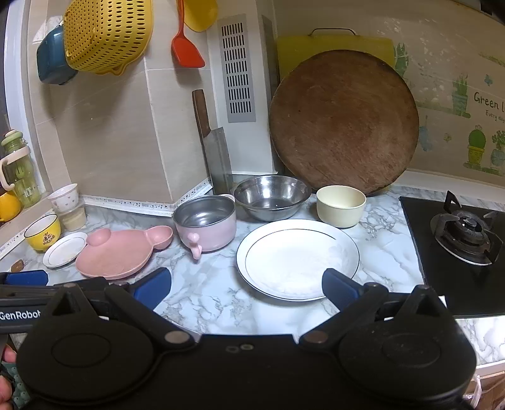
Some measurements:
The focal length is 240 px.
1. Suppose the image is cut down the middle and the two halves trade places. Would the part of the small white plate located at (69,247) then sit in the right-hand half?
Yes.
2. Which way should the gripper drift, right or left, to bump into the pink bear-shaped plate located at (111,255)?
Left.
